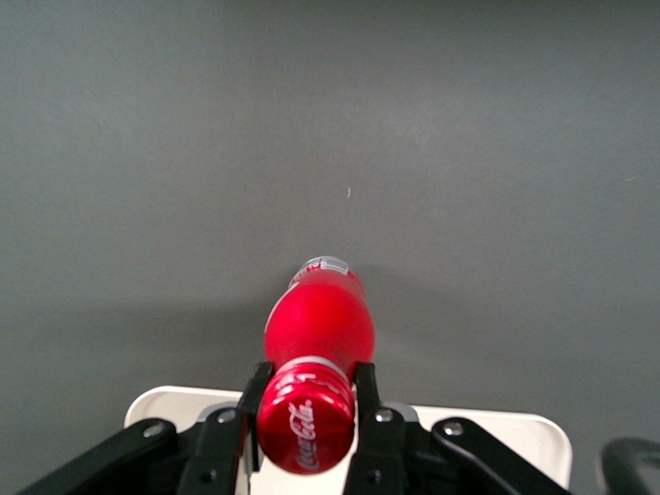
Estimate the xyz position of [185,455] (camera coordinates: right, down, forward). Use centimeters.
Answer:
(-3.7, 5.2, 9.8)

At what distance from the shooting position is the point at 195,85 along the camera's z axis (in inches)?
12.01

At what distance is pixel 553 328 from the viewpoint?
32.6 cm

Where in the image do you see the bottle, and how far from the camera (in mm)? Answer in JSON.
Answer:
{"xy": [319, 319], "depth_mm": 159}

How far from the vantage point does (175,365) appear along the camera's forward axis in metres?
0.321

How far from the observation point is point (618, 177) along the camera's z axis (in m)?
0.318

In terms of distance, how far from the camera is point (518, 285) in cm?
32.2

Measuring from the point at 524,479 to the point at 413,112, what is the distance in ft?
0.906

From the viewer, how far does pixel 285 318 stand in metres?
0.164

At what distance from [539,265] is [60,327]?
0.391 m

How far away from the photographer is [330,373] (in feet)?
0.402

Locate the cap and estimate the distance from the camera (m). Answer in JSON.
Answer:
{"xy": [306, 425], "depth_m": 0.114}

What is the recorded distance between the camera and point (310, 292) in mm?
174

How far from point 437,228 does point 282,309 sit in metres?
0.186

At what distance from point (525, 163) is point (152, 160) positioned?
0.295 meters

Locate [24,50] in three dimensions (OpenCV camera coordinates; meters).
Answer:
(-0.237, -0.151, 0.301)
